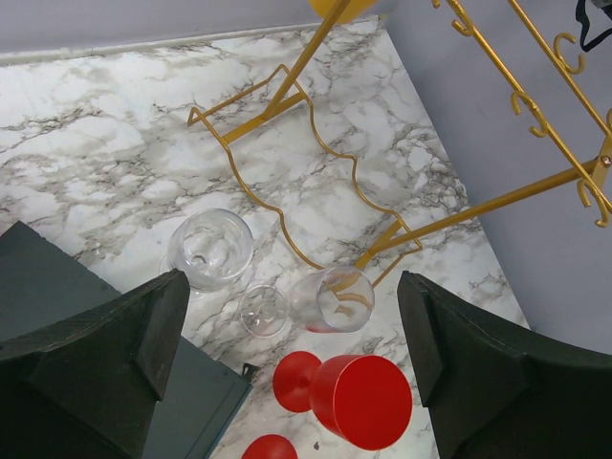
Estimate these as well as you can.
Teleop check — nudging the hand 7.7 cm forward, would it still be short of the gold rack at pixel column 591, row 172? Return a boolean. True
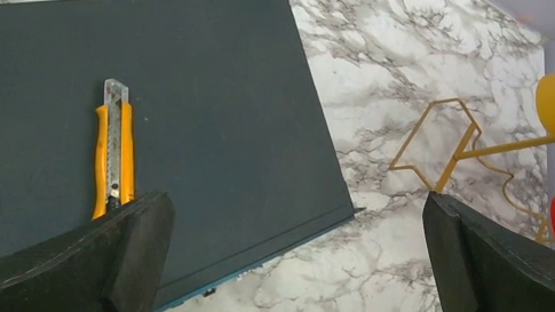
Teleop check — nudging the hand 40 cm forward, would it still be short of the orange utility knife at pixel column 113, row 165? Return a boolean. False
